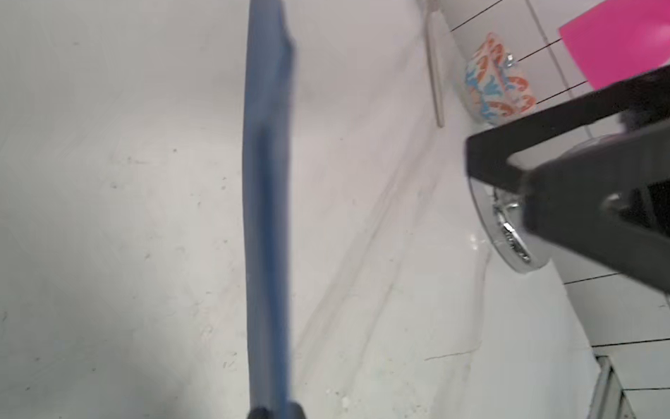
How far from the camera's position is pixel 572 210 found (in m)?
0.122

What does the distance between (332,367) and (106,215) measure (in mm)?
162

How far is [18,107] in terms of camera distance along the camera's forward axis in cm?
18.5

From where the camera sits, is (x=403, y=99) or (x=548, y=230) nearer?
(x=548, y=230)

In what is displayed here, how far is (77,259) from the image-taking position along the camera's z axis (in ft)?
0.625

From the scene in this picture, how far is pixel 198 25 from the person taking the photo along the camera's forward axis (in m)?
0.292

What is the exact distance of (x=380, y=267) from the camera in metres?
0.375

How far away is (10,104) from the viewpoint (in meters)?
0.182

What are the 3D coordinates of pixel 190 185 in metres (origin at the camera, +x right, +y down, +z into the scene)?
(-0.080, -0.012, 0.251)

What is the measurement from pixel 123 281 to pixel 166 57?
0.128 metres

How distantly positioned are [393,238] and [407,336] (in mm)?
72

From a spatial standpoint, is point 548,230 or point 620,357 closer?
point 548,230

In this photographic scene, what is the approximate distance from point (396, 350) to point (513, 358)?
0.646ft

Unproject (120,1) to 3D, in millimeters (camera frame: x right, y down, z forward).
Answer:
(-123, -112, 246)

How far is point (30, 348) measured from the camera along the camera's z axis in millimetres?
168

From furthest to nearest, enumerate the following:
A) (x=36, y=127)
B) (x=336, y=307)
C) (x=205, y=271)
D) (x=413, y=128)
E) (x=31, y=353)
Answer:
(x=413, y=128) > (x=336, y=307) > (x=205, y=271) > (x=36, y=127) > (x=31, y=353)

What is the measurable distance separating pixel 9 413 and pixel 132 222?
0.285 ft

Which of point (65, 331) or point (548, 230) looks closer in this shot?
point (548, 230)

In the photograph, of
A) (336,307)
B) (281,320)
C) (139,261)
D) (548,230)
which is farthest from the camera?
(336,307)

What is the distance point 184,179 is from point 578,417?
1.724 ft

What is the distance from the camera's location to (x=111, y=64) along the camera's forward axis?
0.753 feet

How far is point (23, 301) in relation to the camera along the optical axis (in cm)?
16.9

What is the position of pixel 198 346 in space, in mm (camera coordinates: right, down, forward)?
(-67, 61, 228)
